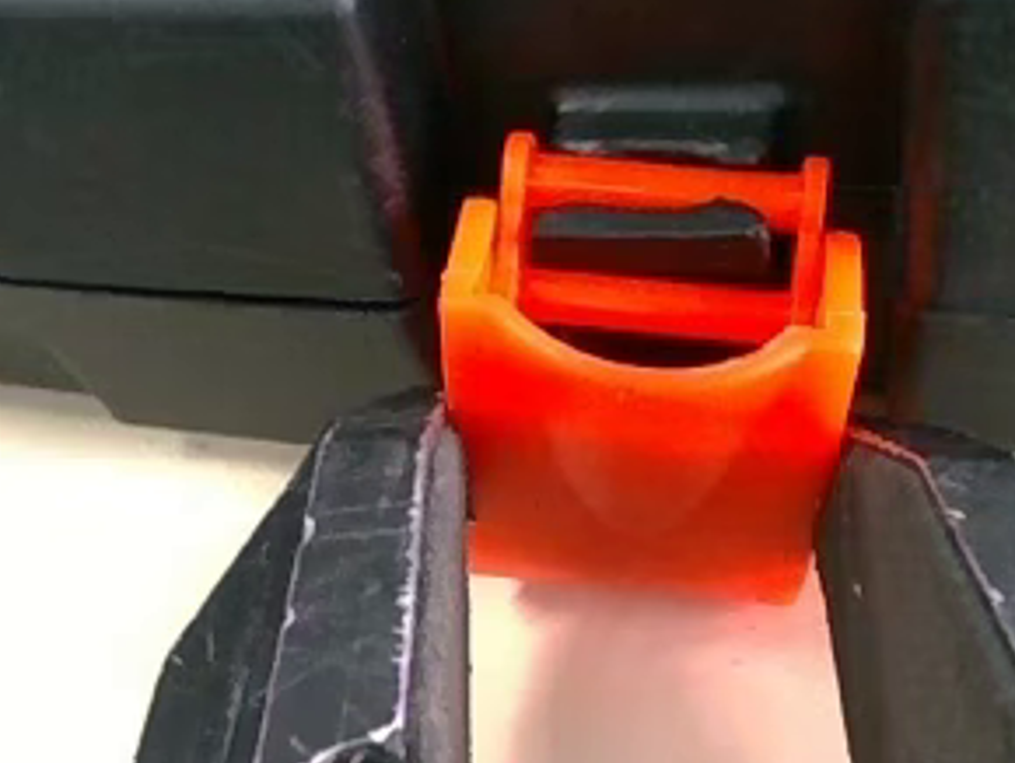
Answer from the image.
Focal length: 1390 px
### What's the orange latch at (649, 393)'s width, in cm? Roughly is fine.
3 cm

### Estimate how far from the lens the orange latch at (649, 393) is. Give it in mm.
95 mm

